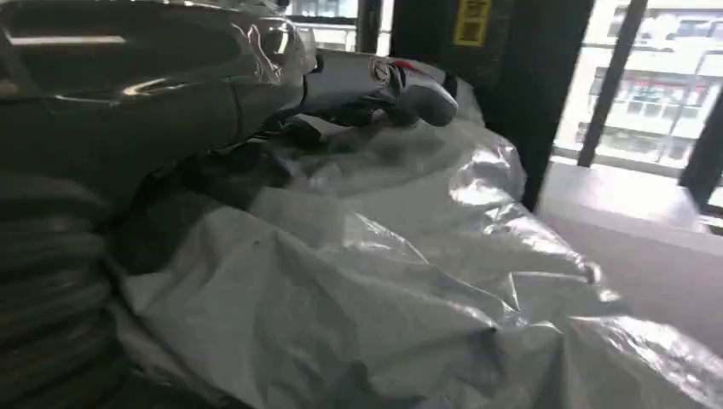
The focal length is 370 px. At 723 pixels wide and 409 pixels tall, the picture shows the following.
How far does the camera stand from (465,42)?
0.956 ft

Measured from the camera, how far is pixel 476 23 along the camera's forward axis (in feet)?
0.926

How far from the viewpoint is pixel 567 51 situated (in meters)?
0.267

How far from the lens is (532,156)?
0.314m

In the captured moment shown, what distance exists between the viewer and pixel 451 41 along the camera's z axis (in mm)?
296

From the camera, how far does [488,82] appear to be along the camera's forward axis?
0.971ft
